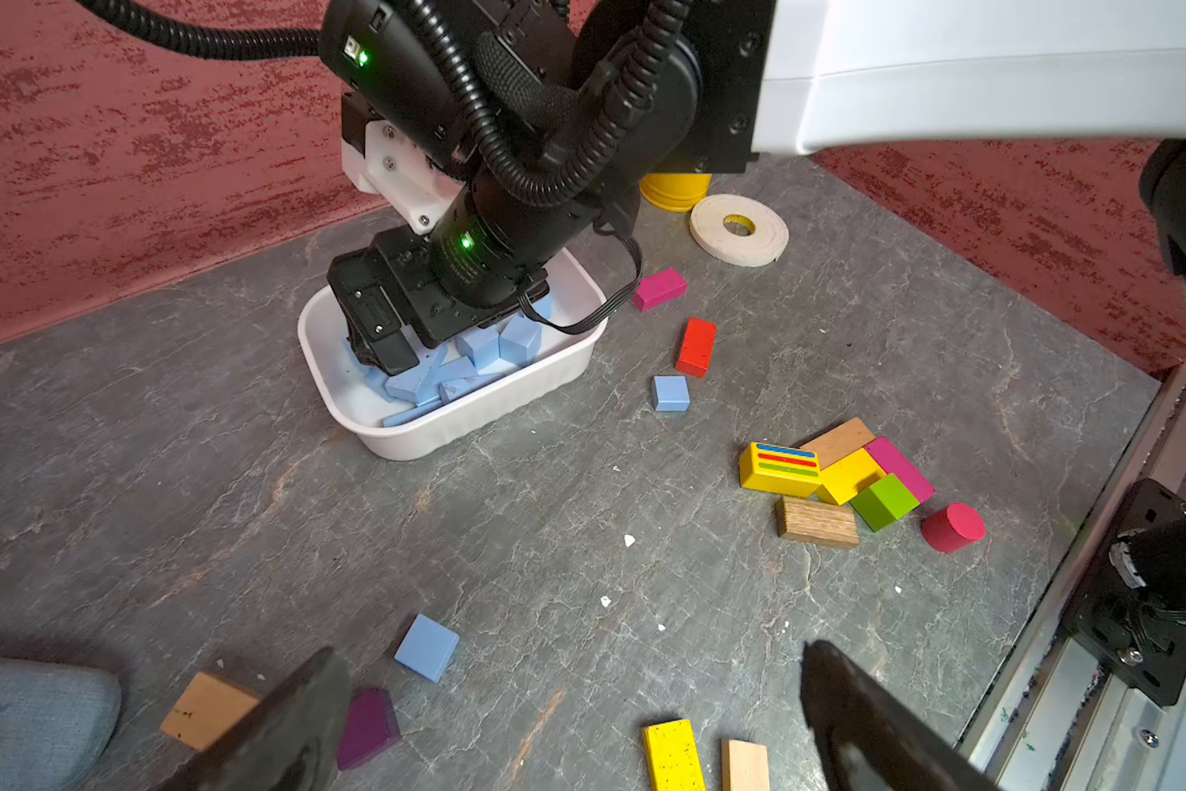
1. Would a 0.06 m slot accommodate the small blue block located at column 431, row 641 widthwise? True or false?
true
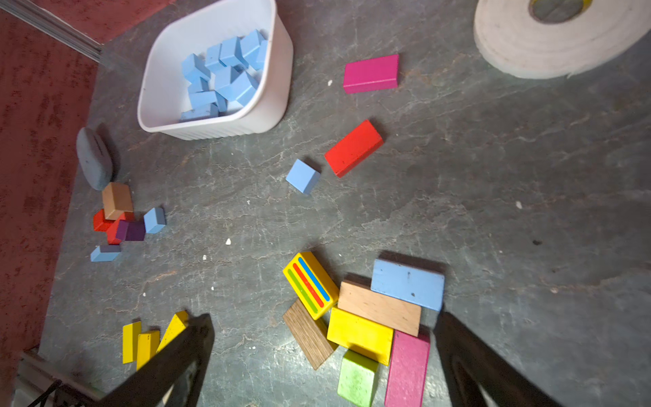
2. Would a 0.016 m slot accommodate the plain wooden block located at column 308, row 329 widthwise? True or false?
false
